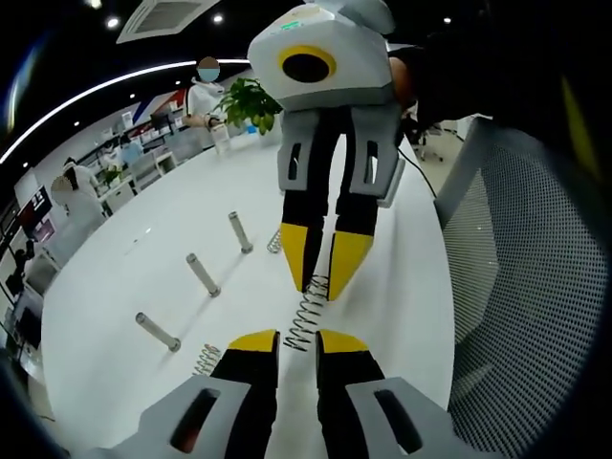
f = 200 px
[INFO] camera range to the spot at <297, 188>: 0.129 m
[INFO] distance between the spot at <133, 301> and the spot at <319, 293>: 0.280 m
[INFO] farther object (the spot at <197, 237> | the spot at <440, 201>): the spot at <197, 237>
